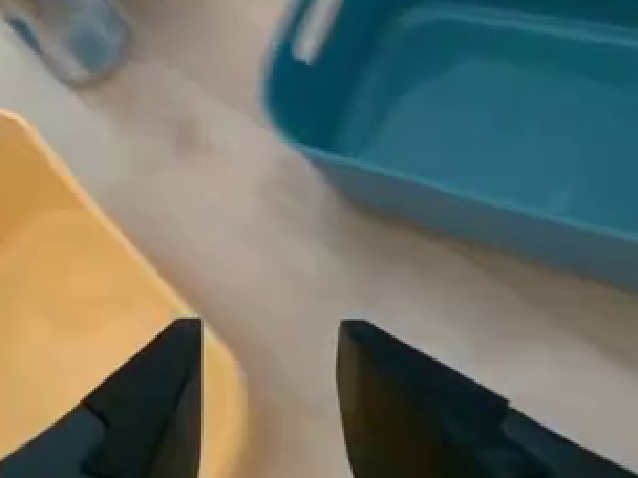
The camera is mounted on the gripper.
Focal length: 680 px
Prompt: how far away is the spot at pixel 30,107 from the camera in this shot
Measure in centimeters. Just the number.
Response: 38.6

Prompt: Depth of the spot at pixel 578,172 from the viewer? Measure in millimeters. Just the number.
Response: 309

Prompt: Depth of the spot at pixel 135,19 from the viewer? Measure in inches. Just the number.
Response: 15.5

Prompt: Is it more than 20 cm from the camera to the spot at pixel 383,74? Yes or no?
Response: yes

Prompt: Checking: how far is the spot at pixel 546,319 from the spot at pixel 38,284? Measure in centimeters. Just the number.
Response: 24.2

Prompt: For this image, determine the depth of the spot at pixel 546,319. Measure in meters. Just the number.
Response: 0.291

